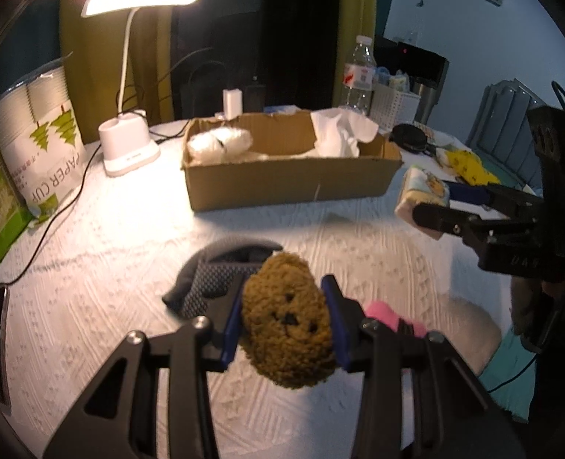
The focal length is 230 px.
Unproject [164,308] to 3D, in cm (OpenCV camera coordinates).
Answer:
(-10.0, 6.7, 16.5)

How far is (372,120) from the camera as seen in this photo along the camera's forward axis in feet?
1.74

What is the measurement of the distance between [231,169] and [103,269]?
0.560 feet

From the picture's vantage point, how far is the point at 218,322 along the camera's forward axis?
0.08 meters

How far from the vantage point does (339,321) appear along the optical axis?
0.08 m

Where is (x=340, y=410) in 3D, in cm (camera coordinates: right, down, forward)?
(4.3, 13.4, 12.2)

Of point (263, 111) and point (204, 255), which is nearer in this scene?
point (204, 255)

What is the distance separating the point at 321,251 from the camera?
0.739ft

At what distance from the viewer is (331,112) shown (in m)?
0.30

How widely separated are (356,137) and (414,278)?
0.668ft

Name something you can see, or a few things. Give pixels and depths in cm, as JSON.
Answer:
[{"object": "brown plush", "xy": [289, 318], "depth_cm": 9.4}, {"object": "grey sock", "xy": [212, 281], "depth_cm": 16.4}]

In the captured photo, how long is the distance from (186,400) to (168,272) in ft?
0.55

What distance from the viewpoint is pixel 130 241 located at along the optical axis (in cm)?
20.5

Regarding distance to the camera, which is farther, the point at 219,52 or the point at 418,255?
the point at 219,52

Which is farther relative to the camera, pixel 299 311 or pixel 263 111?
pixel 263 111

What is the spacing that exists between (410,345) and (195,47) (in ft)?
2.92

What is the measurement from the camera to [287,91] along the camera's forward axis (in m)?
0.90

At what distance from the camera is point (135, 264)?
18.8cm
